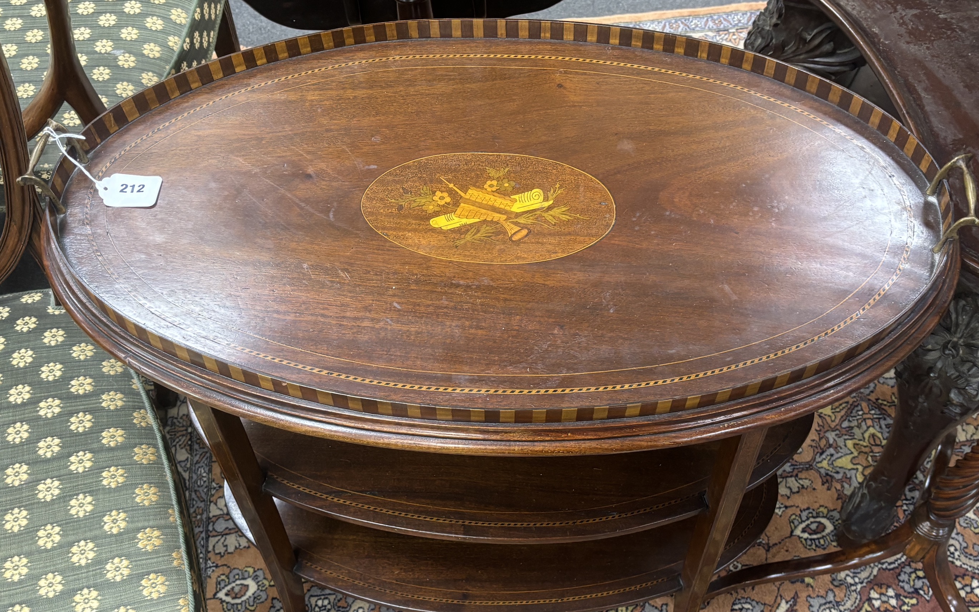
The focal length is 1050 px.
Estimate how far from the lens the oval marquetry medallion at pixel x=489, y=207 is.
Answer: 0.845 metres
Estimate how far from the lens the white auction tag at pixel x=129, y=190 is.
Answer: 0.840 metres
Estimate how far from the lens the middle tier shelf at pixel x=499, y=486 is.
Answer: 0.878 metres
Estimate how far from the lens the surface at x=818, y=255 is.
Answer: 0.786 metres
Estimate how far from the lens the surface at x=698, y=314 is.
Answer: 0.745 metres
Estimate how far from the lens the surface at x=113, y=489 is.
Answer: 0.807 metres
